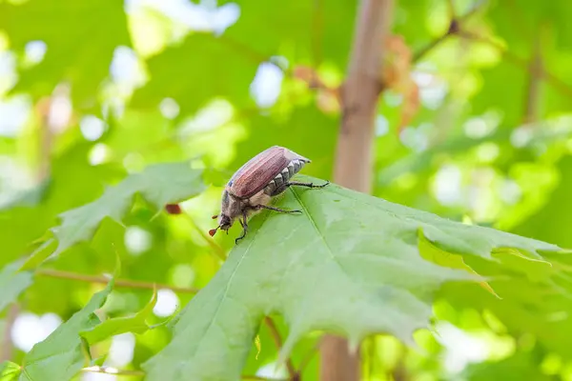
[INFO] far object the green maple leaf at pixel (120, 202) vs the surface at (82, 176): The surface at (82, 176)
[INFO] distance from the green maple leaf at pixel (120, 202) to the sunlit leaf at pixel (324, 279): 84 mm
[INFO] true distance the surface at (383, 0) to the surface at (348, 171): 69 mm
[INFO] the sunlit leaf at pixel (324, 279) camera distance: 211 mm
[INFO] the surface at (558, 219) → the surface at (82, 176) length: 195 mm
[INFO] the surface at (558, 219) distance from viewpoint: 370 mm
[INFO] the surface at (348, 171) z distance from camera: 337 mm
